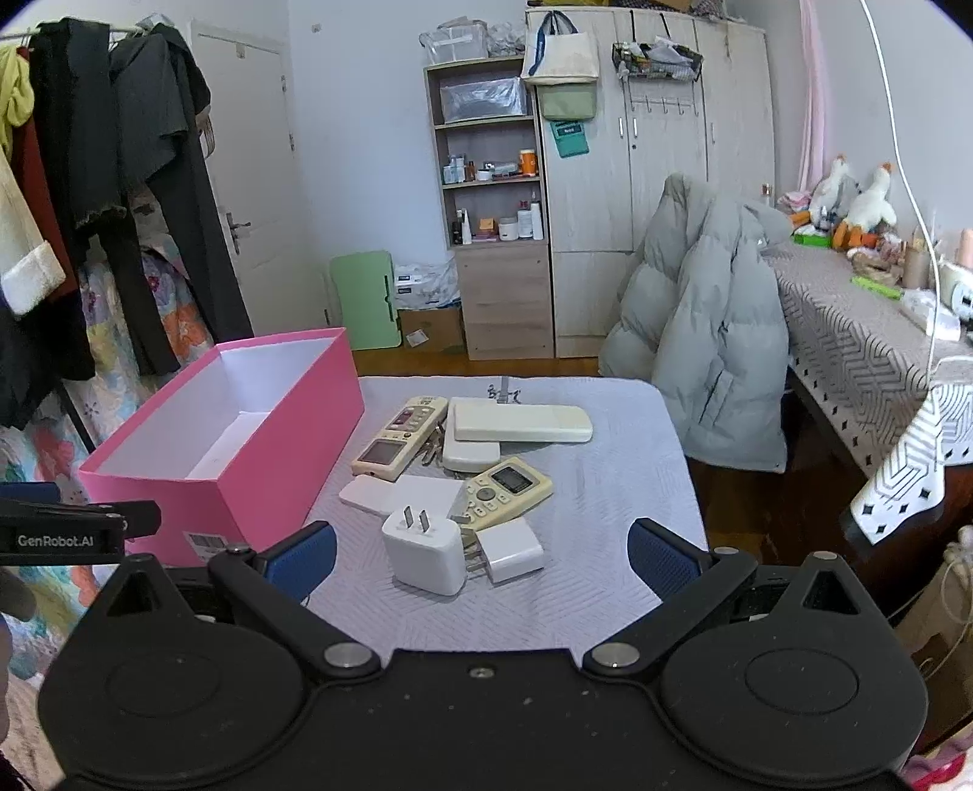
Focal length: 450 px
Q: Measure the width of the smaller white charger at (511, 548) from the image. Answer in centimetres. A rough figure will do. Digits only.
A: 4
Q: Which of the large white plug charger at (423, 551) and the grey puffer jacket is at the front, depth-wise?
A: large white plug charger
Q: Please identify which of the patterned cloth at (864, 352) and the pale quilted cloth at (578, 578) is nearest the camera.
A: pale quilted cloth
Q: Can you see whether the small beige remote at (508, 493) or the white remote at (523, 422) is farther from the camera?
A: white remote
